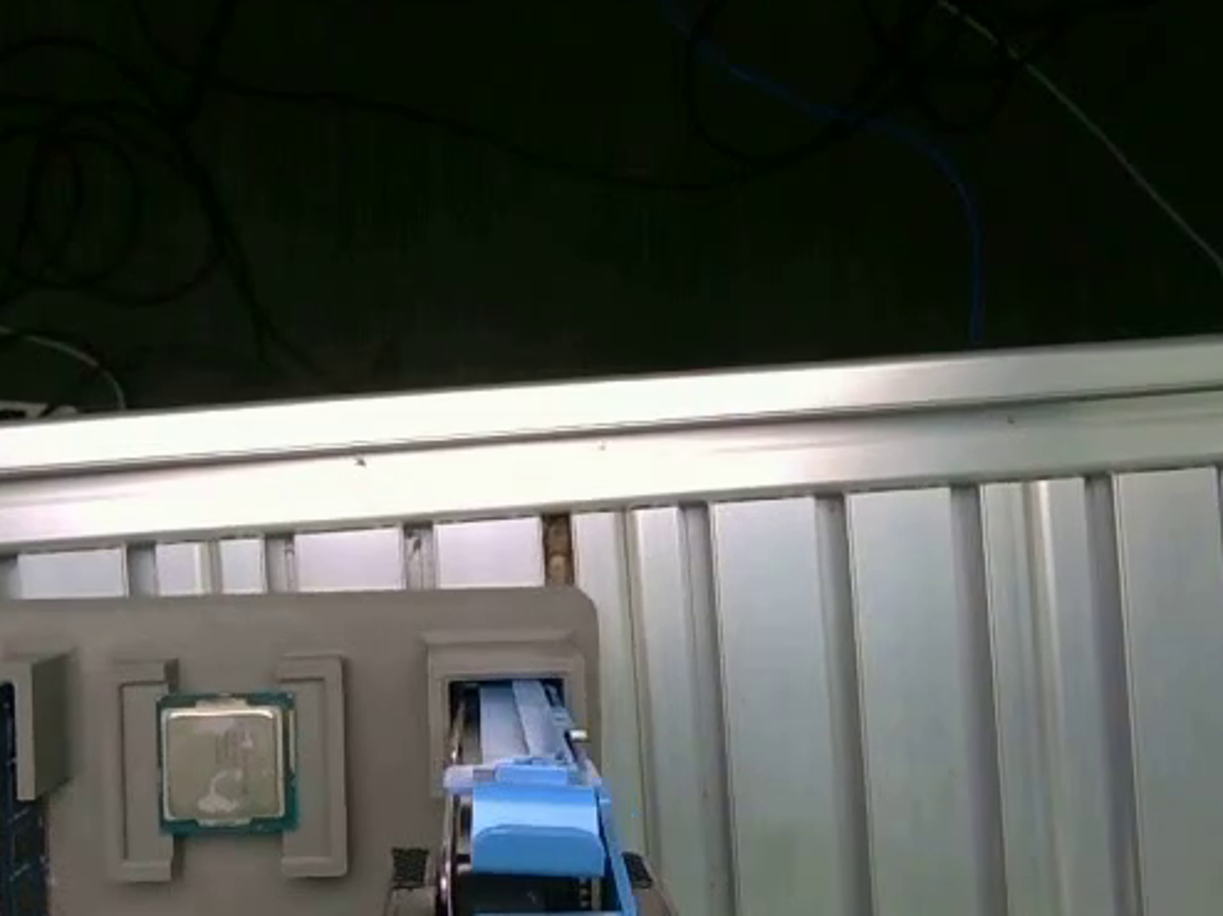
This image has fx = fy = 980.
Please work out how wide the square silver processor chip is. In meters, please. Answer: 0.033
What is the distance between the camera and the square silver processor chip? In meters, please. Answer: 0.261
